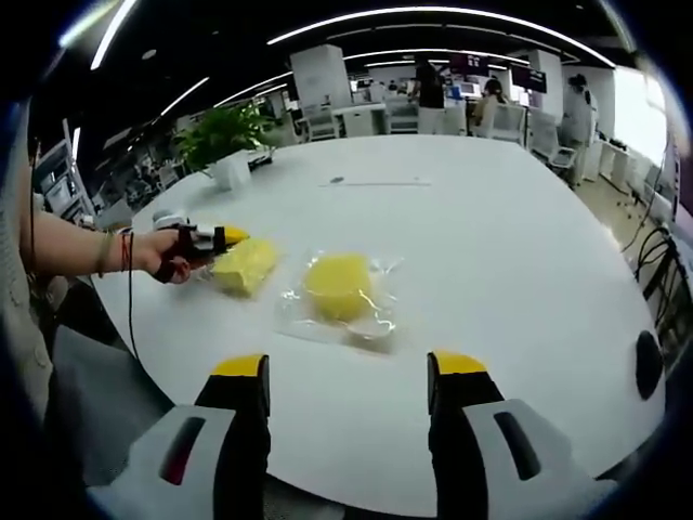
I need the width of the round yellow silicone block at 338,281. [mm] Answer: 74mm.
